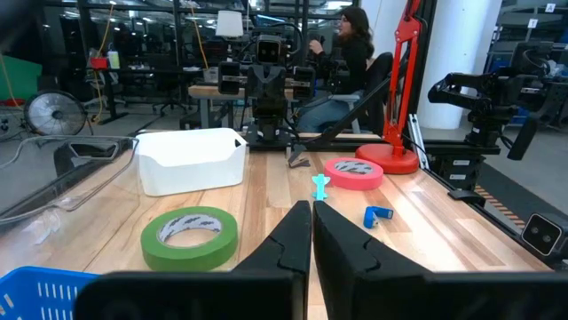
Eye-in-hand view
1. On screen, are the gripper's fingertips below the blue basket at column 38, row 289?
no
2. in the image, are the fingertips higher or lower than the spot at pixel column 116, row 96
lower
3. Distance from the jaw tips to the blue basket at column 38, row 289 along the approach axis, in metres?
0.098 m
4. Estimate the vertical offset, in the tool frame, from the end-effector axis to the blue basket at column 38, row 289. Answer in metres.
0.133 m down
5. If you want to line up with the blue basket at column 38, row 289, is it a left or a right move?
left
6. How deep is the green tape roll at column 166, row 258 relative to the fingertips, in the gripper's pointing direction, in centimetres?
16.7 cm
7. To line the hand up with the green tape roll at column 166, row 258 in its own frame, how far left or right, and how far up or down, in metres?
0.144 m to the left; 0.153 m down
